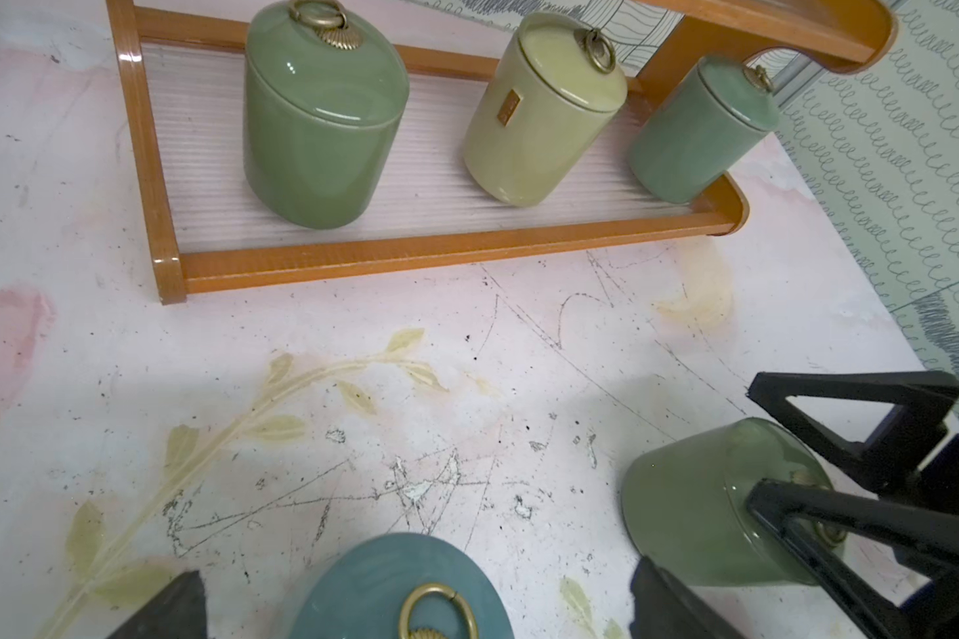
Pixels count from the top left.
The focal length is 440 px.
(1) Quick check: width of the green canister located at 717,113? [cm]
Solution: Close to 7.4 cm.
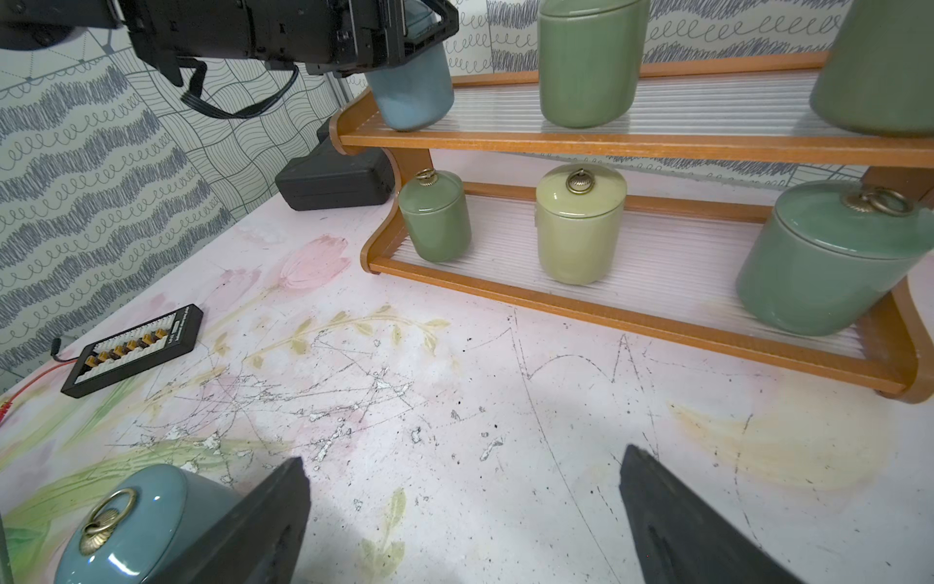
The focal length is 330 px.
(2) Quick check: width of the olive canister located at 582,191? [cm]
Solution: Close to 7.6 cm.
